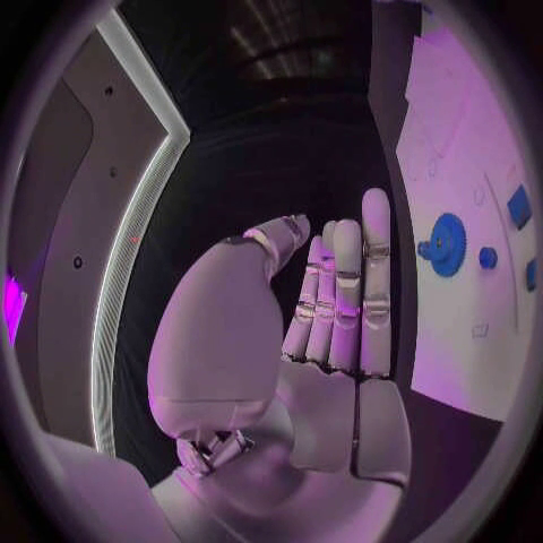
| the surface at [320, 127] depth from viewpoint | 744 millimeters |
| the surface at [165, 153] z-depth | 1044 millimeters |
| measured depth of the surface at [273, 186] | 740 millimeters |
| the surface at [258, 170] depth | 798 millimeters |
| the surface at [317, 171] z-depth | 680 millimeters |
| distance from camera to the surface at [208, 187] | 895 millimeters |
| the surface at [239, 162] range from camera | 864 millimeters |
